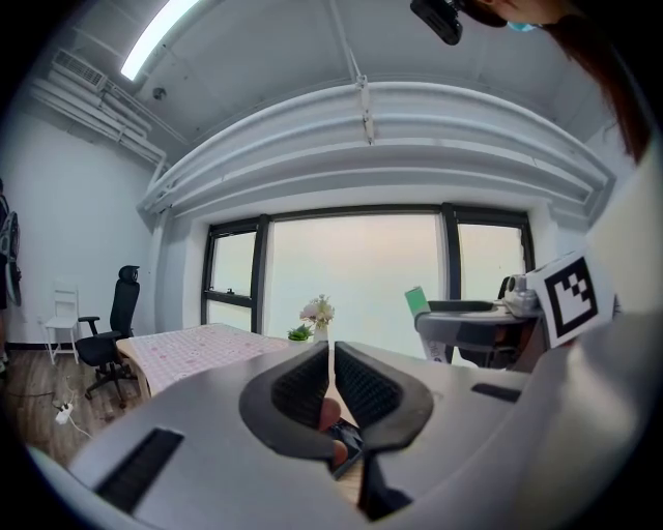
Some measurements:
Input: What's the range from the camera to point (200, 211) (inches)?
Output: About 59.5in.
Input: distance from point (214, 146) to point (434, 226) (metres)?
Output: Close to 1.770m.
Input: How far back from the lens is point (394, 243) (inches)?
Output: The depth is 48.1in.
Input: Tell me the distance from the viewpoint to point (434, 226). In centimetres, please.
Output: Depth: 115.1cm.
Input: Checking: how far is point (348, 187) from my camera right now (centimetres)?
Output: Estimated at 102.1cm.
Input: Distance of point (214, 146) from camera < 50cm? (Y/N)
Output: N
